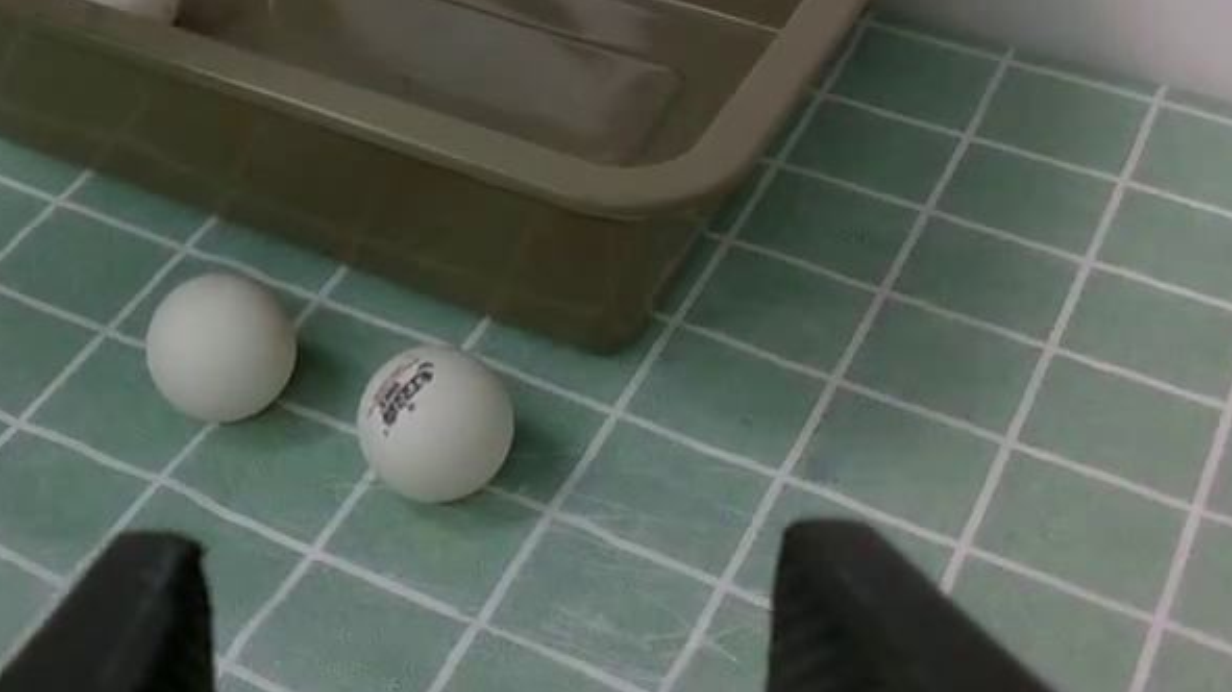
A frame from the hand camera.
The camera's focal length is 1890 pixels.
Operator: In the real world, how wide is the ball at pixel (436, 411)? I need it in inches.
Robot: Approximately 1.6 in.
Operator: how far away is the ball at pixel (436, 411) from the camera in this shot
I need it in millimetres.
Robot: Approximately 478 mm.
